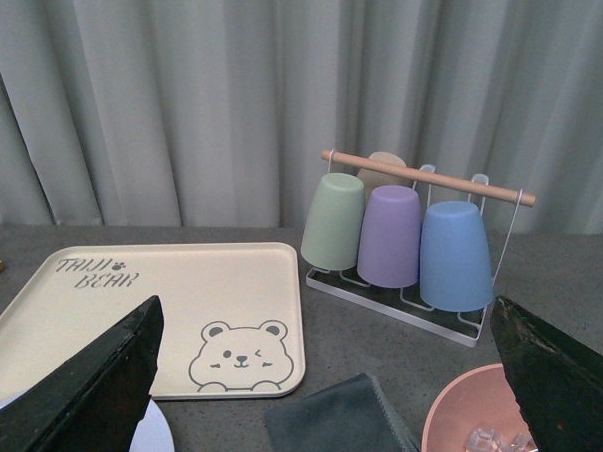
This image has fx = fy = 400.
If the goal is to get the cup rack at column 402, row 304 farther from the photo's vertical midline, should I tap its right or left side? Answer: Left
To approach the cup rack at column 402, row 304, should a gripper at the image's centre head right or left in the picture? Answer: Right
